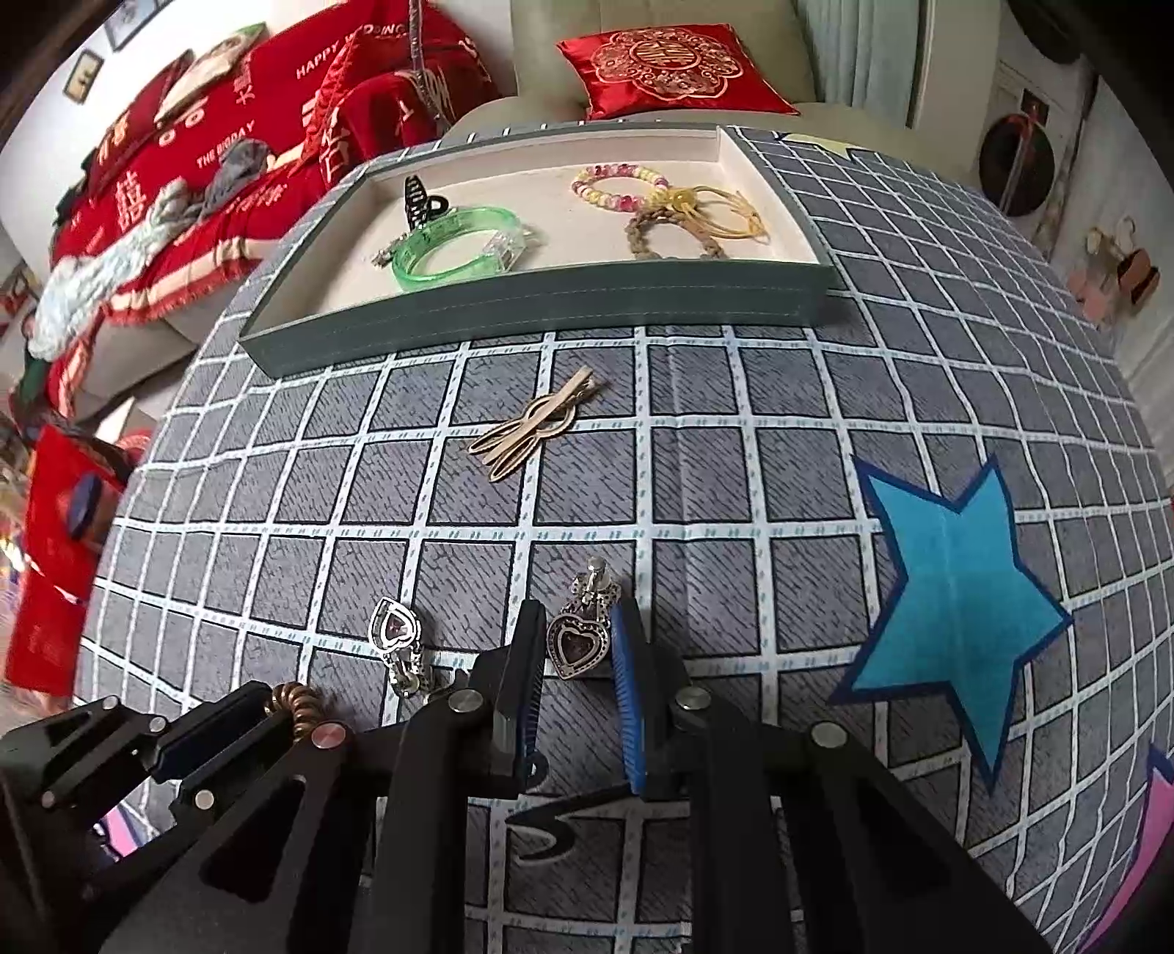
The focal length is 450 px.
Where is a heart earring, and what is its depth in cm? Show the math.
Pixel: (581, 642)
Edges: (570, 678), (596, 556)
Size in pixels = √((596 − 570)² + (678 − 556)²) = 125 px
Actual size ≈ 3.8 cm
Depth = focal length × actual size / size in pixels = 450 × 3.8 / 125 = 13.7 cm
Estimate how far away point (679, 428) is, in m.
0.16
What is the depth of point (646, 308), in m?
0.18
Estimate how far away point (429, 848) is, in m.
0.05
